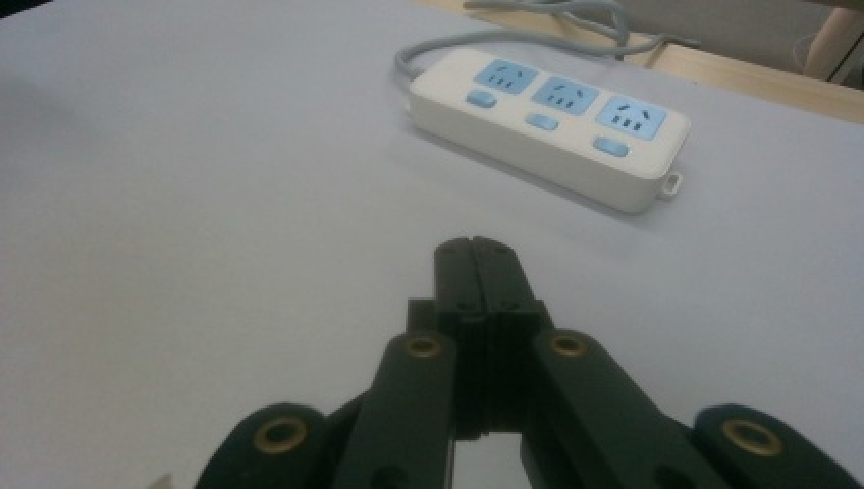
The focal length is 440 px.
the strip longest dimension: 165 mm
